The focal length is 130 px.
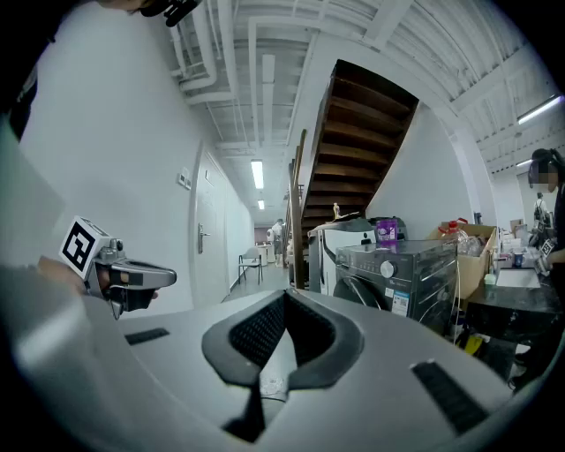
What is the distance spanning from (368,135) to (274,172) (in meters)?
2.177

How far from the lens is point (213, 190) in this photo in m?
1.738

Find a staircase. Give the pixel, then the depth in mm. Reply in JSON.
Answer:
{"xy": [340, 159], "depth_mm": 1612}

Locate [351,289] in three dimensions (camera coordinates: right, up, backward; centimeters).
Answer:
(33.4, -32.6, -60.9)

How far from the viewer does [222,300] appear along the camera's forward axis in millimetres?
1805

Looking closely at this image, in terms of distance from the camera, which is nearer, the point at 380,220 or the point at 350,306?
the point at 350,306

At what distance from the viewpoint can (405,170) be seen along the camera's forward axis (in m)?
1.404

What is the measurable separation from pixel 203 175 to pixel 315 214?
1825 millimetres

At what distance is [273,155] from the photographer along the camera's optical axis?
249.5 centimetres

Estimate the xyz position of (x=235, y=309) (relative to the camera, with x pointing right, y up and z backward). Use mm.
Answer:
(-29, -48, -66)

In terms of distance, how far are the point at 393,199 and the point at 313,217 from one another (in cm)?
133.6

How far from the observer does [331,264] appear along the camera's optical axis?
1.186m

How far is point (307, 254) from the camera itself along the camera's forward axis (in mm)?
2539

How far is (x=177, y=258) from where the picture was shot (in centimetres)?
92.0

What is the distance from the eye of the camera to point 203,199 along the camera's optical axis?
146.1 centimetres

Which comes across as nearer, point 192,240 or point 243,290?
point 192,240

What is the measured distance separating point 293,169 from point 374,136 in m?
1.369

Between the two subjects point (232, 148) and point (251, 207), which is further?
point (251, 207)
